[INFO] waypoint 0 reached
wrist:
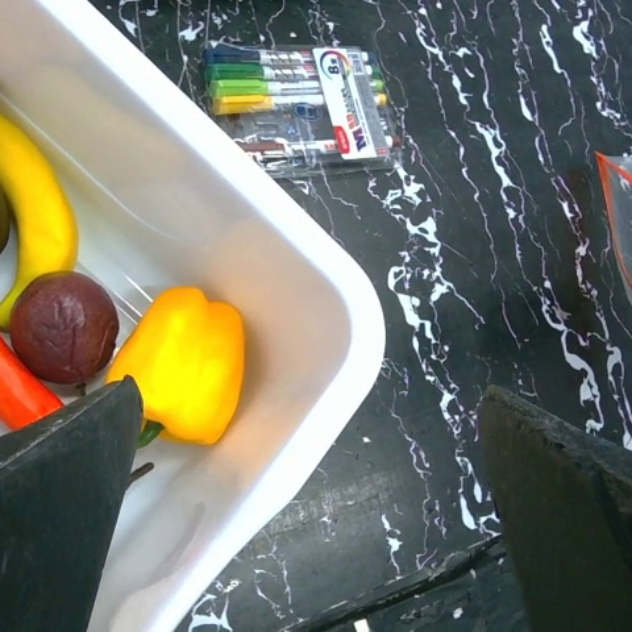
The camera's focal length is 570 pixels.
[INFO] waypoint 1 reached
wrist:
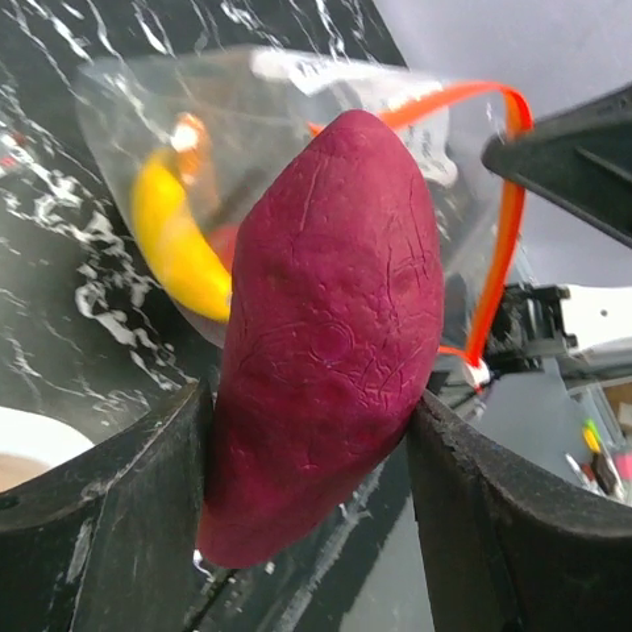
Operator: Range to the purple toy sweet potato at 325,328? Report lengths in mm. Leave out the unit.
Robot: 113
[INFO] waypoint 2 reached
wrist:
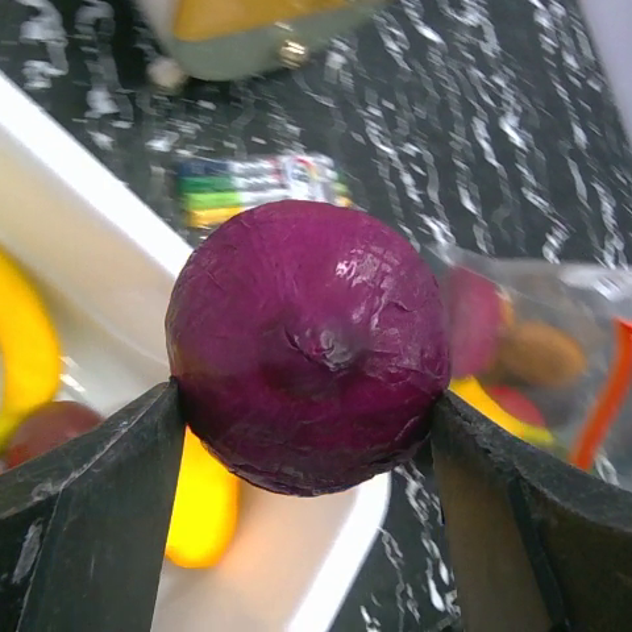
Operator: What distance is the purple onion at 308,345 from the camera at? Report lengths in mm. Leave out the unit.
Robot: 119
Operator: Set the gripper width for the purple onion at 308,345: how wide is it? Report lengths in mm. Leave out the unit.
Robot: 66
